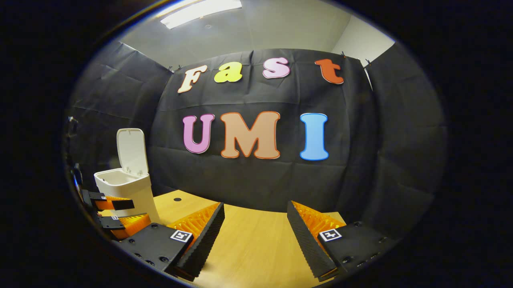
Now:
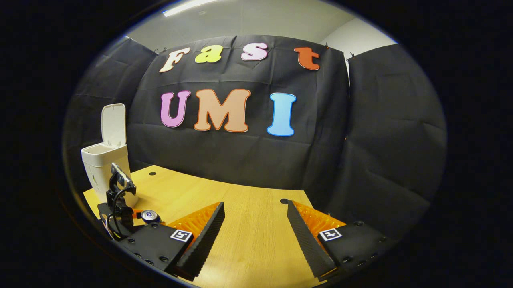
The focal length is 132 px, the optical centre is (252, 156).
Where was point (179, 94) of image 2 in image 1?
[202, 118]
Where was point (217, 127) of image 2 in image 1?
[246, 154]
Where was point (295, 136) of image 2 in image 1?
[330, 159]
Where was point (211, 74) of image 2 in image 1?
[234, 95]
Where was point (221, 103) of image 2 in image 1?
[249, 128]
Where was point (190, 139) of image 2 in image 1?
[217, 166]
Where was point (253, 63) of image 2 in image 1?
[277, 81]
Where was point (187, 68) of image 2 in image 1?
[207, 88]
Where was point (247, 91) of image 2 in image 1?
[276, 113]
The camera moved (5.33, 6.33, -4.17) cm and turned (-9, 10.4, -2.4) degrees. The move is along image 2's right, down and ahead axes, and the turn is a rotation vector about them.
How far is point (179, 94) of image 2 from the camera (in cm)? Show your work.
In image 1: (202, 118)
Lens distortion: too large to triangulate
Estimated depth ≈ 75.7 cm
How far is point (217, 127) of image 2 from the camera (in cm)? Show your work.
In image 1: (246, 154)
Lens distortion: too large to triangulate
Estimated depth ≈ 77.0 cm
